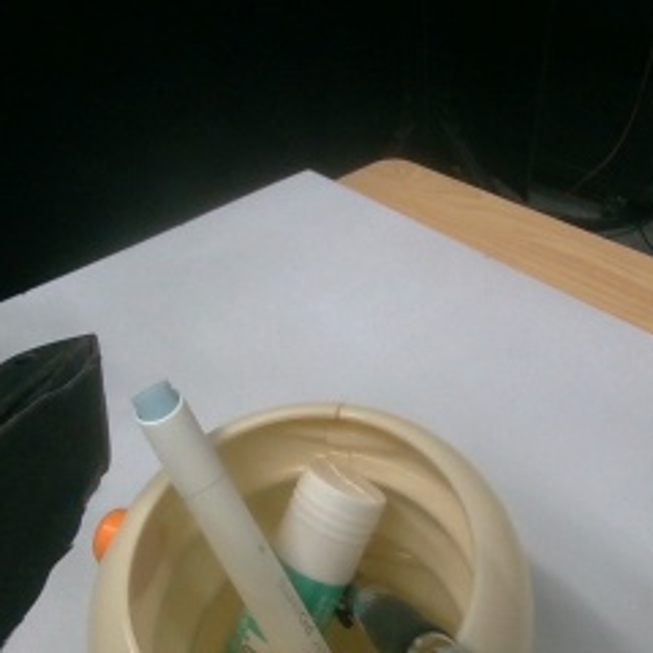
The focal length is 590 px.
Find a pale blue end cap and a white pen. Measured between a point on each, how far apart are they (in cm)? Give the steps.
Pale blue end cap: at (156, 401), depth: about 14.3 cm
White pen: at (183, 447), depth: about 14.1 cm
Gap in the image plane: about 1.3 cm
Depth gap = 14.3 - 14.1 = 0.2 cm
Total distance = sqrt(gap in the image plane^2 + depth gap^2) = sqrt(1.3^2 + 0.2^2) = 1.3 cm
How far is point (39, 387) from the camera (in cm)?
7.2
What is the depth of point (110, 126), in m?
0.770
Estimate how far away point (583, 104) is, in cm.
130.0
